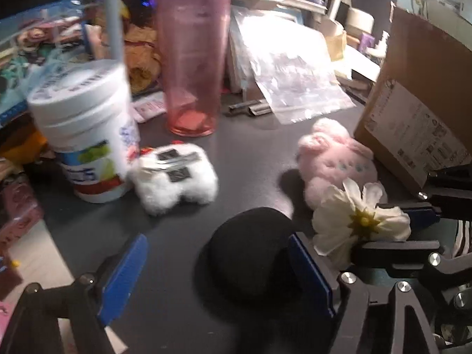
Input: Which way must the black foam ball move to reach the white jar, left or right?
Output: left
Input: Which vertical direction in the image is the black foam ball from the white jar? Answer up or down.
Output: down
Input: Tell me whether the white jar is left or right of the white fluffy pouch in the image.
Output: left
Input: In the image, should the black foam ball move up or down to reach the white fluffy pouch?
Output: up
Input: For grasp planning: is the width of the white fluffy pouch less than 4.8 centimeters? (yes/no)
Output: no
